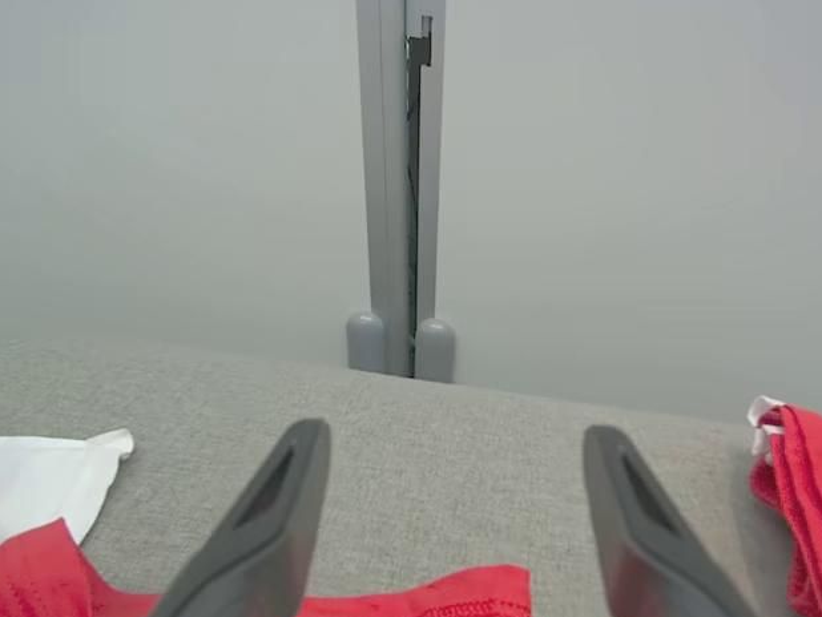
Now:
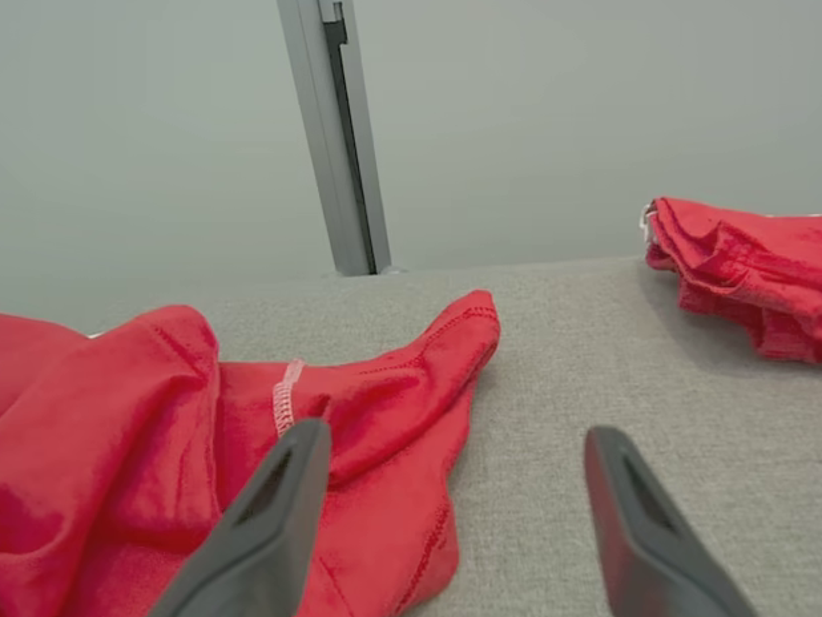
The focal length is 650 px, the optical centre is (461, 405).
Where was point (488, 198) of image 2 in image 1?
[559, 270]
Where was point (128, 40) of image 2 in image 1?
[177, 15]
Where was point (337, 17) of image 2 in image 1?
[423, 34]
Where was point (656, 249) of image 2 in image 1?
[769, 480]
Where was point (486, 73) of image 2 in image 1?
[587, 131]
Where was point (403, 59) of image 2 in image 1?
[492, 96]
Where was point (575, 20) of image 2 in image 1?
[708, 90]
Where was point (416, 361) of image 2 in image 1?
out of view
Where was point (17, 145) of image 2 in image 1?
[40, 109]
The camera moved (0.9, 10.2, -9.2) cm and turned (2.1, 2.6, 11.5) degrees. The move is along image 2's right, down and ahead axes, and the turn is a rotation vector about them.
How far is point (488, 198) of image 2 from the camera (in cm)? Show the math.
Match in image 1: (559, 270)
Lens distortion: small
Without the rotation = (559, 270) rotated by (-2.1, -2.6, -11.5) degrees = (503, 281)
Disparity in y = 281 − 198 = 83 px
Pixels from centre = 281 − 405 = -124 px
Depth = (focal length × move down − pixels from centre × move ahead) / disparity = (650 × 10.2 − (-124) × (-9.2)) / 83 = (6630 − 1140.8) / 83 = 5489.2 / 83 = 66.1 cm
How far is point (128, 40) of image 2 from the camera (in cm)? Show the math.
Match in image 1: (177, 15)
Lens distortion: small
Without the rotation = (177, 15) rotated by (-2.1, -2.6, -11.5) degrees = (77, 105)
Disparity in y = 105 − 40 = 65 px
Pixels from centre = 105 − 405 = -300 px
Depth = (focal length × move down − pixels from centre × move ahead) / disparity = (650 × 10.2 − (-300) × (-9.2)) / 65 = (6630 − 2760) / 65 = 3870 / 65 = 59.5 cm
